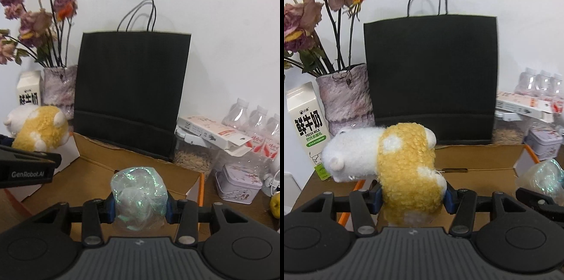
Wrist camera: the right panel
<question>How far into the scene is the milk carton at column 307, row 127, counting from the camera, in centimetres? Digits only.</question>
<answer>27.5</answer>
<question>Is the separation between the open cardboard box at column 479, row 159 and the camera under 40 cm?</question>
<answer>yes</answer>
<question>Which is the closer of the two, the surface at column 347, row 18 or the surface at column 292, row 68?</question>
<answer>surface at column 347, row 18</answer>
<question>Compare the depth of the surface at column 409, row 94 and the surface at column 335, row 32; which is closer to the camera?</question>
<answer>surface at column 335, row 32</answer>
